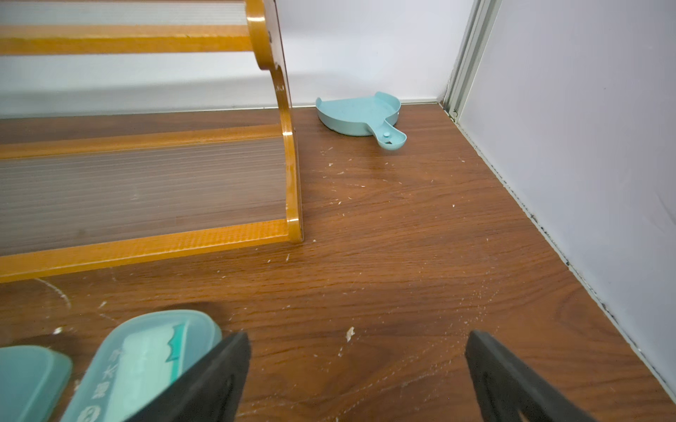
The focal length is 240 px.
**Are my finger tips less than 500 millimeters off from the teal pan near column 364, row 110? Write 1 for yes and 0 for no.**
1

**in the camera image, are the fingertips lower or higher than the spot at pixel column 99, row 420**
higher

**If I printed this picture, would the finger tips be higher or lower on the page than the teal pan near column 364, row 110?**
lower

